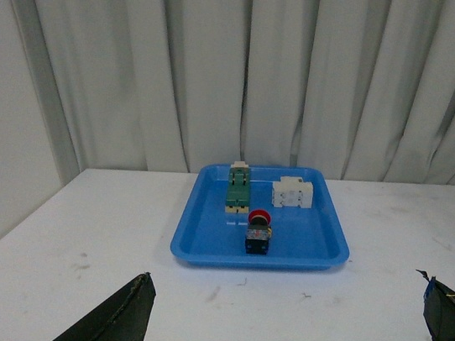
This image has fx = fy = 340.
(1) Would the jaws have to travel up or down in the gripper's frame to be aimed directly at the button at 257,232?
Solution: Down
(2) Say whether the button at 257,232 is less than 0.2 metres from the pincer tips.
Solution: No
